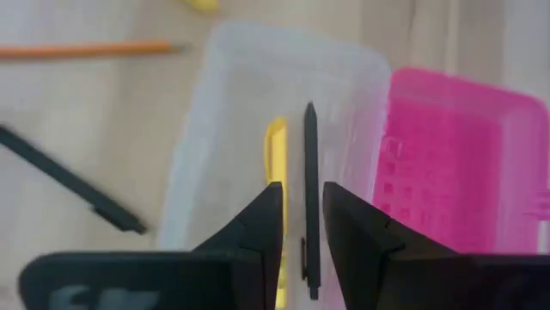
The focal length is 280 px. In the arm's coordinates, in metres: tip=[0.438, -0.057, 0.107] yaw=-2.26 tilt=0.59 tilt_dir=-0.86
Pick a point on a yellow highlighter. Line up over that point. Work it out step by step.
Yellow highlighter: at (276, 133)
Going straight down, the gripper lands at: (273, 209)
Error right in the image ≈ 0.001 m
Error up in the image ≈ 0.057 m
Image right, in the arm's axes = (cos(yaw), sin(yaw)) = (cos(-2.26), sin(-2.26)) = (-0.636, -0.772)
Image up, in the arm's axes = (-sin(yaw), cos(yaw)) = (0.772, -0.636)
Move = error right · image right + error up · image up = 0.001 · (-0.636, -0.772) + 0.057 · (0.772, -0.636) = (0.043, -0.037) m
New position = tip + move = (0.438, -0.057) + (0.043, -0.037) = (0.481, -0.094) m
Distance to move = √(0.043² + (-0.037)²) = 0.057 m
Lined up to begin with (within 0.02 m)? 0.057 ≥ 0.02, so no
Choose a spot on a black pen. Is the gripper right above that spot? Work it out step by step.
Black pen: at (107, 209)
Going straight down, the gripper lands at: (273, 209)
Error right in the image ≈ -0.118 m
Error up in the image ≈ -0.001 m
Image right, in the arm's axes = (cos(yaw), sin(yaw)) = (cos(-2.26), sin(-2.26)) = (-0.636, -0.772)
Image up, in the arm's axes = (-sin(yaw), cos(yaw)) = (0.772, -0.636)
Move = error right · image right + error up · image up = -0.118 · (-0.636, -0.772) + (-0.001) · (0.772, -0.636) = (0.074, 0.092) m
New position = tip + move = (0.438, -0.057) + (0.074, 0.092) = (0.512, 0.035) m
Distance to move = √(0.074² + 0.092²) = 0.118 m
Lined up (within 0.02 m)? 0.118 ≥ 0.02, so no
